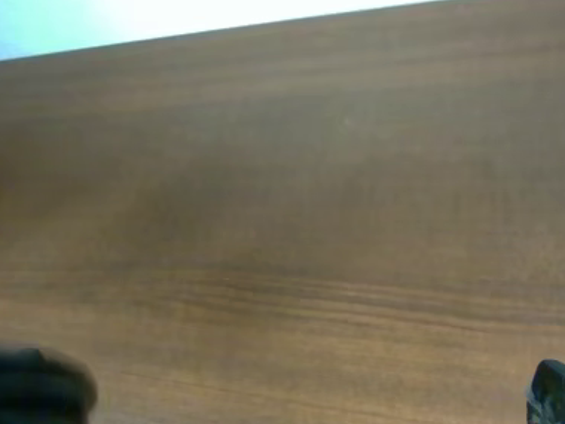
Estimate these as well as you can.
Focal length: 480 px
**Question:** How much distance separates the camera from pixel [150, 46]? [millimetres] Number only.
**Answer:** 728

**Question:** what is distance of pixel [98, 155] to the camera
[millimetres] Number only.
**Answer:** 624

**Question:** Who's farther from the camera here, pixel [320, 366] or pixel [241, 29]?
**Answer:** pixel [241, 29]

